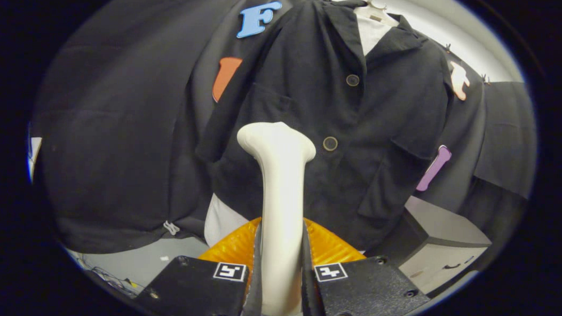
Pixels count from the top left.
Looking through the camera, the point at x=161, y=170 is about 83.8 centimetres away.
In terms of distance to the camera, between the black shirt seen at x=333, y=116 and the point at x=428, y=183 the larger belongs to the point at x=428, y=183.
In this photo, of the point at x=192, y=100 and the point at x=332, y=204, the one closer to the camera is the point at x=332, y=204.
The direct distance between the black shirt seen at x=333, y=116 and the point at x=332, y=204 works out to 15.9 centimetres.
The point at x=293, y=27 sits 24.5 centimetres from the camera.
In the comparison between the point at x=145, y=186 and the point at x=176, y=187, the closer to the camera is the point at x=145, y=186.
A string stretched from the point at x=428, y=183 to the point at x=293, y=27 would measure 102.3 centimetres.
